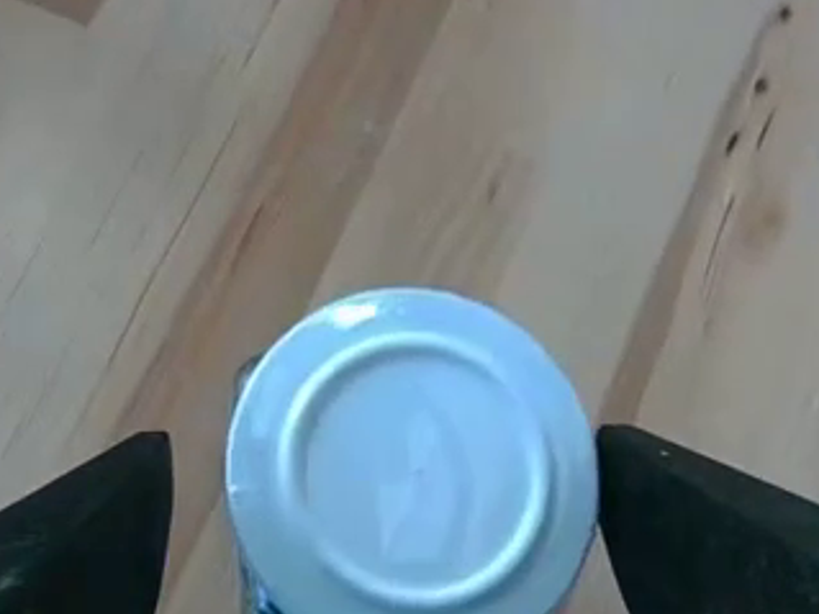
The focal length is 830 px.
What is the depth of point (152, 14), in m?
0.229
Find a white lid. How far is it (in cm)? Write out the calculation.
Pixel: (409, 453)
Edges: (277, 344), (545, 613)
Span in the image = √((545 - 277)² + (613 - 344)²) = 380 px
Physical span ≈ 4.4 cm
Distance from the camera = focal length × physical span / span in the image = 830 × 4.4 / 380 = 9.6 cm
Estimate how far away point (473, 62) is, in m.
0.233
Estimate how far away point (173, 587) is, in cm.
19.2
